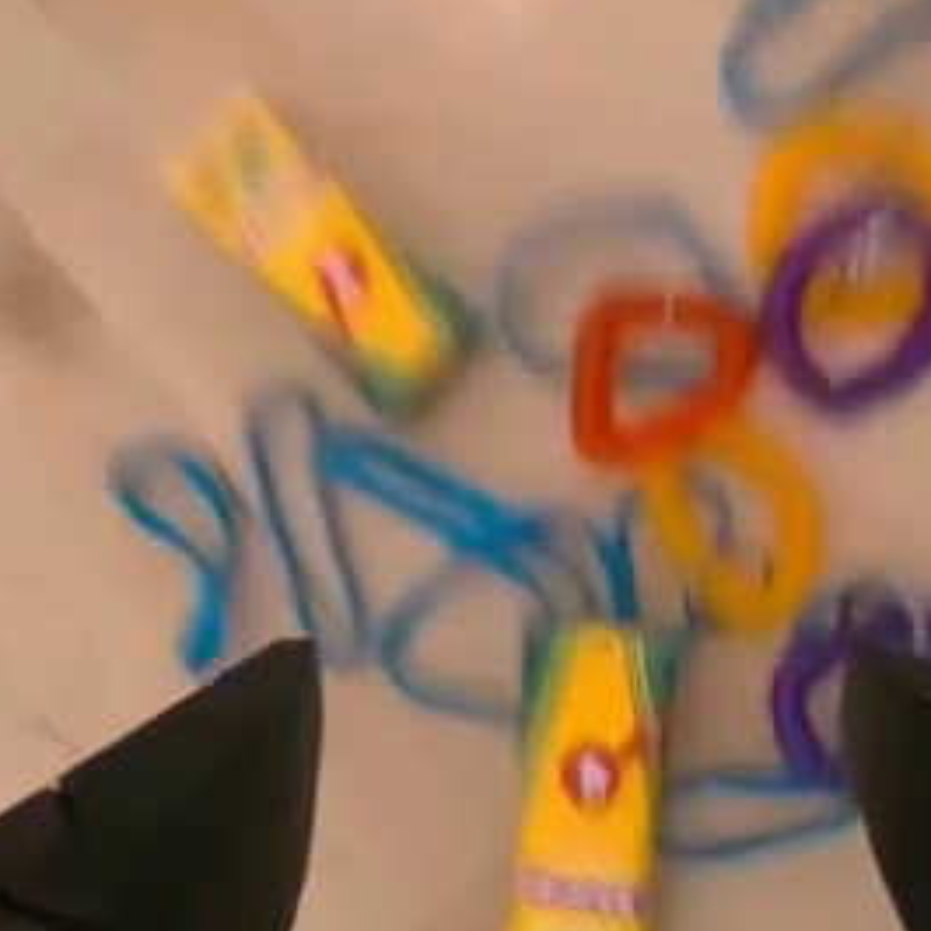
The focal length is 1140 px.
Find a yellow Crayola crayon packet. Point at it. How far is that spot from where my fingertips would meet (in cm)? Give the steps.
Where the fingertips would meet: at (601, 694), depth ≈ 10.9 cm
Yellow Crayola crayon packet: at (379, 309), depth ≈ 30.3 cm
Forward = object depth − fingertip depth = 30.3 − 10.9 = 19.4 cm
Right of the fingertips ≈ -4.0 cm
Down from the fingertips ≈ -7.0 cm
Straight-line distance = √(forward² + right² + down²) = √(19.4² + (-4.0)² + (-7.0)²) = 21.0 cm
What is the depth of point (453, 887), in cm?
29.7
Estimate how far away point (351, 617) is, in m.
0.311
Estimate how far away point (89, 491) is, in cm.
33.5
